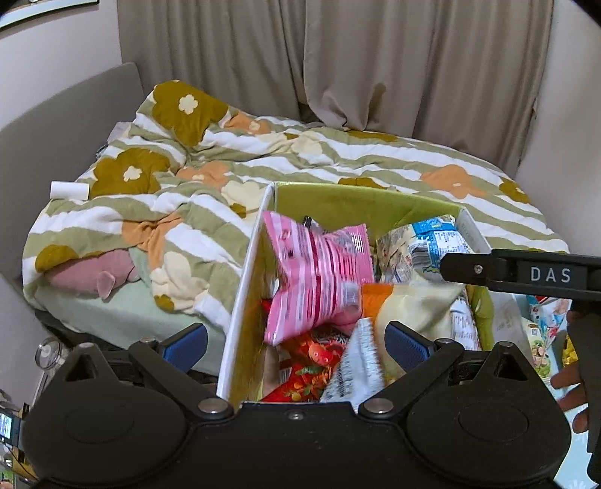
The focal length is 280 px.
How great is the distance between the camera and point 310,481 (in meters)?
0.039

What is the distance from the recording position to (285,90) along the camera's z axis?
119.0 centimetres

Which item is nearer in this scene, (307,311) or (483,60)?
(307,311)

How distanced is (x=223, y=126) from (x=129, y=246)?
0.632 meters

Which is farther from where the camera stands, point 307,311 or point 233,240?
point 233,240

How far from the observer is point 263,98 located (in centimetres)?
124.9

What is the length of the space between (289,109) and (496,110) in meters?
1.116

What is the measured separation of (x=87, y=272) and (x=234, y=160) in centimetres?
64.1

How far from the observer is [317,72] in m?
1.022

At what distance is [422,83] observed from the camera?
1.047 meters

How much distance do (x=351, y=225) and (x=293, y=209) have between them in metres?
0.075

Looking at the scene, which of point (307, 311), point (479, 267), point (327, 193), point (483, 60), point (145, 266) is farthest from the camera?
point (483, 60)

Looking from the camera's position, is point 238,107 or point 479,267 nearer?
point 479,267

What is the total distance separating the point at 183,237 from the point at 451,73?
1.390m

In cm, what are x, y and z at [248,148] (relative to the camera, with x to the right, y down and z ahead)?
(-17.6, -41.4, 95.4)

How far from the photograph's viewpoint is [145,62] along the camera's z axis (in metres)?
1.030

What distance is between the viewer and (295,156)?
0.958 metres

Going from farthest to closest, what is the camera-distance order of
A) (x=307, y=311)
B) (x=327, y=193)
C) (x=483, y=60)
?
(x=483, y=60), (x=327, y=193), (x=307, y=311)

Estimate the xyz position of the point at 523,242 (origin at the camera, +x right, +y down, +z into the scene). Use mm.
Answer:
(799, -69, 743)

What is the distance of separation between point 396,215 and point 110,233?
646mm

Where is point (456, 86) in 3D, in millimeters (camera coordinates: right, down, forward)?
(795, -872, 1023)

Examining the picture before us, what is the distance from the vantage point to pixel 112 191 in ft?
2.342

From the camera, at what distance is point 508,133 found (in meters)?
1.101
